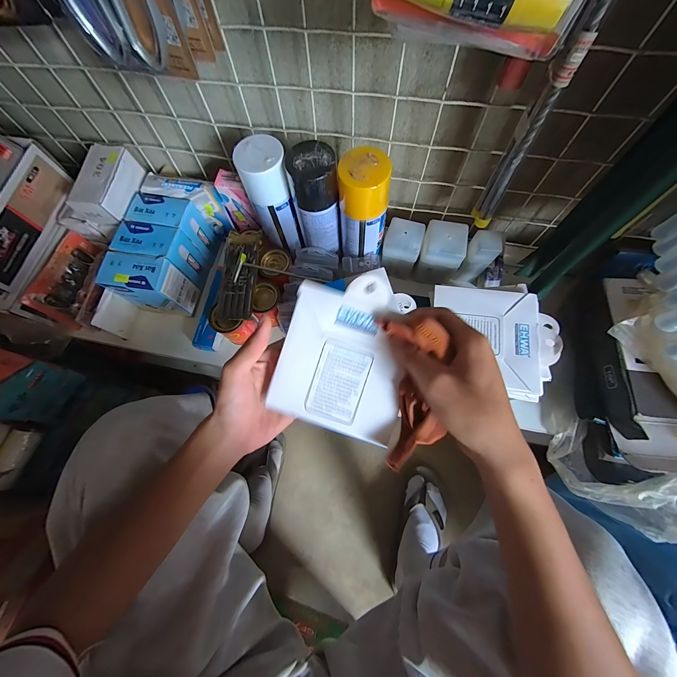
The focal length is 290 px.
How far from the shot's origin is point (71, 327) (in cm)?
49.8

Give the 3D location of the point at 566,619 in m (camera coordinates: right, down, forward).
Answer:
(0.161, 0.198, 0.201)

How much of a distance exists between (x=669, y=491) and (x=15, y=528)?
2.901 feet

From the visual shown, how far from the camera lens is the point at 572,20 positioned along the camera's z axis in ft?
0.50

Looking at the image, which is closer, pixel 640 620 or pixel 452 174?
pixel 640 620

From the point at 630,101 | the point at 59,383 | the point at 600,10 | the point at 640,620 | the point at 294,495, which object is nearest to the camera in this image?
the point at 600,10

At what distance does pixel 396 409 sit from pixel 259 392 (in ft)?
0.46

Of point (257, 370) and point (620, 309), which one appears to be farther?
point (620, 309)

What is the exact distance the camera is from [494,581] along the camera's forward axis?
28.5 cm

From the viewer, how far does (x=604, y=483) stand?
0.39 meters

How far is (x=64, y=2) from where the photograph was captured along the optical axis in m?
0.27

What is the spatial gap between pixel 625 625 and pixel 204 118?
74.0cm

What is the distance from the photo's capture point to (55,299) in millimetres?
452

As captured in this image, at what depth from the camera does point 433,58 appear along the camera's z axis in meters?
0.31

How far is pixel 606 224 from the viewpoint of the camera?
293 millimetres

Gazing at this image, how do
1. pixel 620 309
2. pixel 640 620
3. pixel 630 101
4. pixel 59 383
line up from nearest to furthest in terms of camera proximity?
pixel 640 620 → pixel 630 101 → pixel 620 309 → pixel 59 383

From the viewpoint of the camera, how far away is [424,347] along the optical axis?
0.818ft

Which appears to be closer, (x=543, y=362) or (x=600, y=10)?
(x=600, y=10)

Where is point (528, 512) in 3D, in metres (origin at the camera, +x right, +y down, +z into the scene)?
(0.136, 0.125, 0.205)

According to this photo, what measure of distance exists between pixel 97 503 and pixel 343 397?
0.920 ft

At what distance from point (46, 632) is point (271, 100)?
0.61m

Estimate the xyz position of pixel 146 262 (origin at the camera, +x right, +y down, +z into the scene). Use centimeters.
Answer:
(-28.3, -11.3, 42.1)

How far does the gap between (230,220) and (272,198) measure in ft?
0.47
